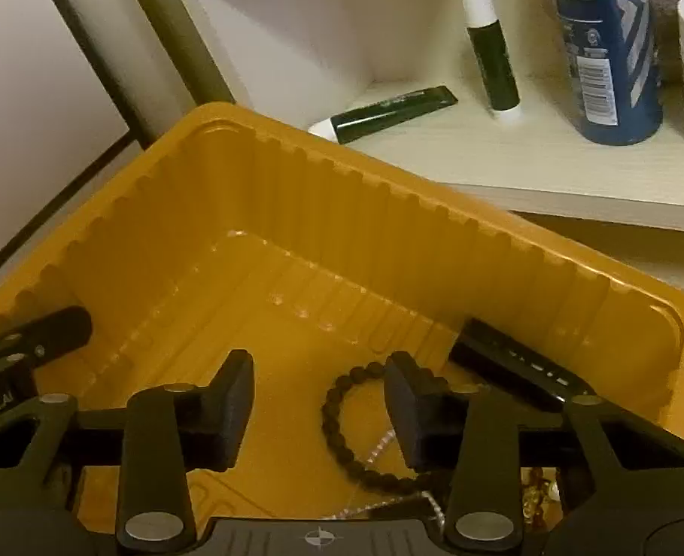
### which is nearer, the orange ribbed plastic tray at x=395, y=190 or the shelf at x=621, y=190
shelf

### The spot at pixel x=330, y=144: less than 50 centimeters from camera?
yes

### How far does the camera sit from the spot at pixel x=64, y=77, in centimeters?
42.2

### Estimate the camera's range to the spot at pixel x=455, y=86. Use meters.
0.321

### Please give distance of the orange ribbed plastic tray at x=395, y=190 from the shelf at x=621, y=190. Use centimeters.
10.5

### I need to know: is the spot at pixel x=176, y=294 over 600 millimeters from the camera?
no

